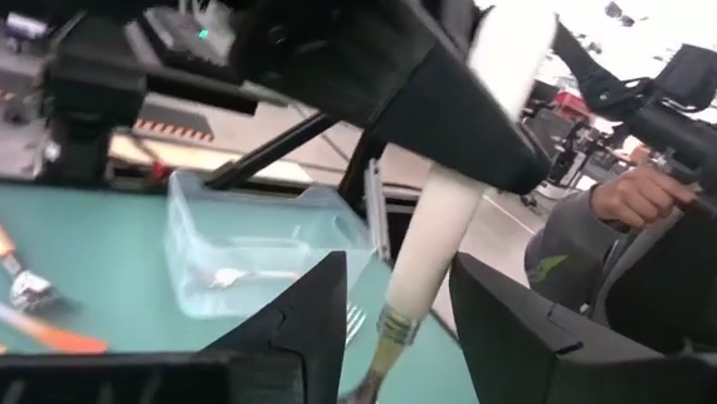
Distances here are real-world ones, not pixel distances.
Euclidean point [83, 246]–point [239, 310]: 15.3 cm.
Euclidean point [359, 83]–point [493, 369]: 7.3 cm.
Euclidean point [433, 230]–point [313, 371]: 5.2 cm.
